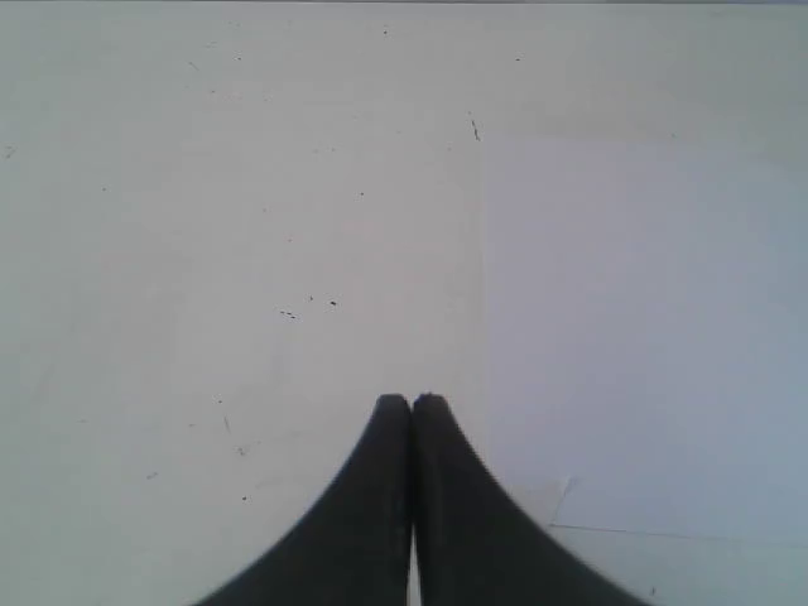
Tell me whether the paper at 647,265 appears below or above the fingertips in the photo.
above
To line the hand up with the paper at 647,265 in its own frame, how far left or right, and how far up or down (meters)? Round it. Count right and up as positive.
0.14, -0.05
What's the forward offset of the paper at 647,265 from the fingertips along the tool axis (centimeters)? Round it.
23
